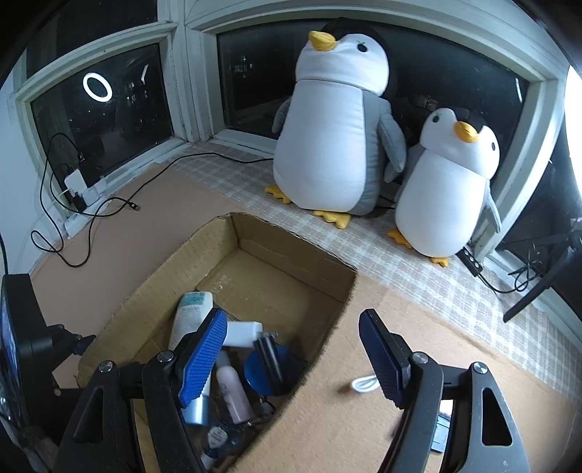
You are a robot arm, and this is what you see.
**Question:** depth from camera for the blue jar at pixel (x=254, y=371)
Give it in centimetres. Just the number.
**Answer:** 17.6

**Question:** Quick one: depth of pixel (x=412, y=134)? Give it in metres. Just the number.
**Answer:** 0.266

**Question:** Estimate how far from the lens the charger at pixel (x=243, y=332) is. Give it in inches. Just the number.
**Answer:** 7.1

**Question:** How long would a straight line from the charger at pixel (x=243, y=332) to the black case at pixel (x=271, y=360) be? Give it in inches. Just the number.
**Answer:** 1.3

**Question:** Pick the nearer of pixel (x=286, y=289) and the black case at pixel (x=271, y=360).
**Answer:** black case at pixel (x=271, y=360)

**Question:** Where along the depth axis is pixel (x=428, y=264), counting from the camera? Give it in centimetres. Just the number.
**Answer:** 28.5

